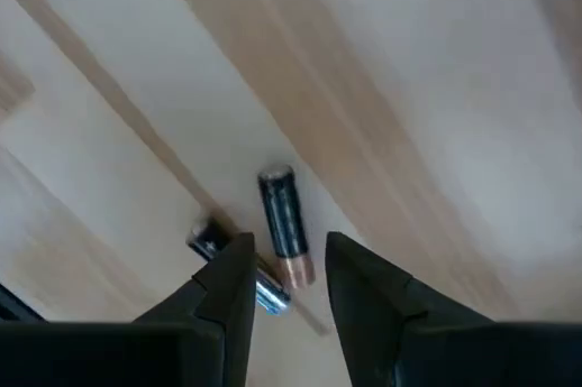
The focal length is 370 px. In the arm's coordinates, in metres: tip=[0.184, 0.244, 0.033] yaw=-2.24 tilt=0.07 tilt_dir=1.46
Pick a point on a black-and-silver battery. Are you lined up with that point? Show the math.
Black-and-silver battery: at (276, 177)
Where the gripper would land: (286, 212)
Error right in the picture ≈ -0.004 m
Error up in the picture ≈ 0.013 m
Picture right, in the arm's axes = (cos(yaw), sin(yaw)) = (cos(-2.24), sin(-2.24)) = (-0.620, -0.784)
Picture up, in the arm's axes = (-sin(yaw), cos(yaw)) = (0.784, -0.620)
Move = error right · picture right + error up · picture up = -0.004 · (-0.620, -0.784) + 0.013 · (0.784, -0.620) = (0.013, -0.005) m
New position = tip + move = (0.184, 0.244) + (0.013, -0.005) = (0.197, 0.239) m
Length of the move = √(0.013² + (-0.005)²) = 0.014 m
Lined up (within 0.02 m)? 0.014 < 0.02, so yes
